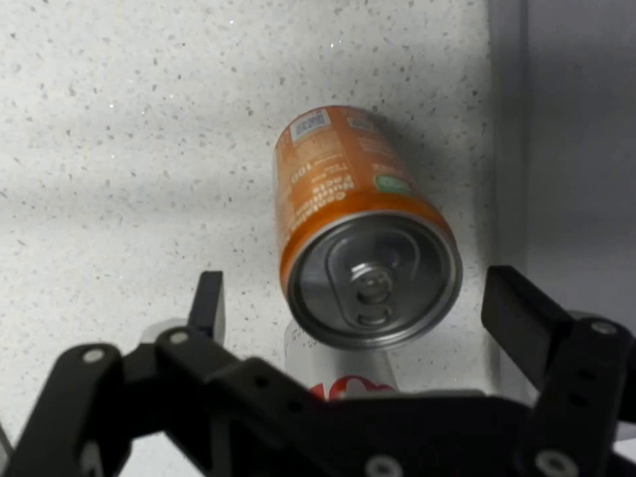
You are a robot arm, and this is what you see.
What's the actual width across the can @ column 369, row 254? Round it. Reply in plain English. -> The true width of the can @ column 369, row 254 is 5 centimeters.
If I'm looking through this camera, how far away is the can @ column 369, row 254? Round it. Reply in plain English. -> Along the camera's viewing axis, the can @ column 369, row 254 is 14 centimeters out.
